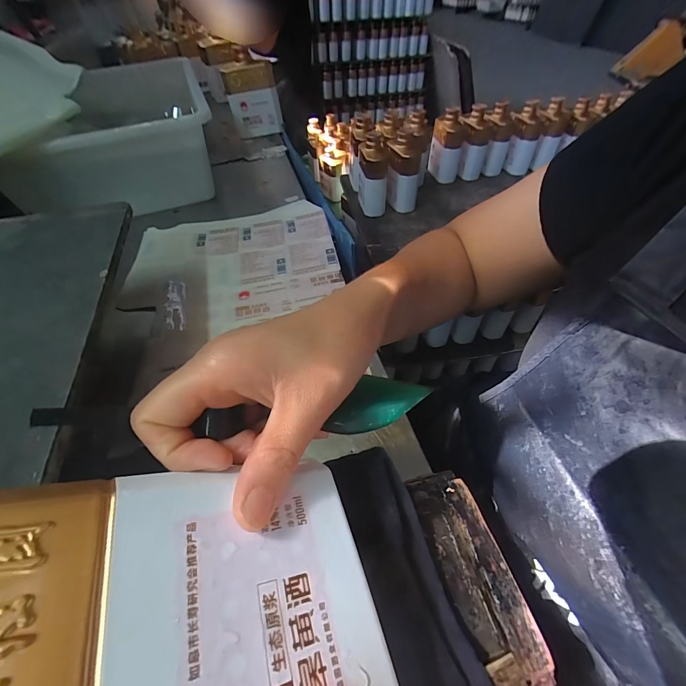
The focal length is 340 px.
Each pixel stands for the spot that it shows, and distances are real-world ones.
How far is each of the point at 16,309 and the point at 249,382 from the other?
270 millimetres

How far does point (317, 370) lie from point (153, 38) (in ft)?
3.618

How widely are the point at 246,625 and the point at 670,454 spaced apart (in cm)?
19.8

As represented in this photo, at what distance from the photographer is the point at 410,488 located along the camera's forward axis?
210 mm

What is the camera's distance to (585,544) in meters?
0.187

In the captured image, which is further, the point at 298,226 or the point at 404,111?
the point at 404,111

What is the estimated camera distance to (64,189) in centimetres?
52.6

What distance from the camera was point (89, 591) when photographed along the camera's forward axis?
0.098 meters

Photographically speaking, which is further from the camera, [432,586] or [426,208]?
[426,208]

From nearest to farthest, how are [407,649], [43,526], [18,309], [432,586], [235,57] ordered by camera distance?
[43,526]
[407,649]
[432,586]
[18,309]
[235,57]

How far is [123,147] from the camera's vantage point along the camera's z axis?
509 millimetres

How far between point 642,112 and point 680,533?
0.809ft

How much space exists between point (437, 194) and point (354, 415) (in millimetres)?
907

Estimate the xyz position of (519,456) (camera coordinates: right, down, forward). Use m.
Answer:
(0.121, 0.078, 0.233)

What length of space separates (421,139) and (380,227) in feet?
0.871

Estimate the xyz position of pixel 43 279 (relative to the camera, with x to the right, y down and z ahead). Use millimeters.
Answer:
(-270, -57, 306)

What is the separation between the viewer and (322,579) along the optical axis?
5.17 inches

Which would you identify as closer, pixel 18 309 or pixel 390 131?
pixel 18 309

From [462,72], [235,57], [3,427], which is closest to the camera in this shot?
[3,427]

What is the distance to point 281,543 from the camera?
13.3cm

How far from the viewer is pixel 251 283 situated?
47.2cm

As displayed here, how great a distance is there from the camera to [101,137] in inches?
19.33

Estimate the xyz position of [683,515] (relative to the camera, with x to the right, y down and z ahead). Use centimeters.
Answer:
(15.4, 7.8, 15.4)
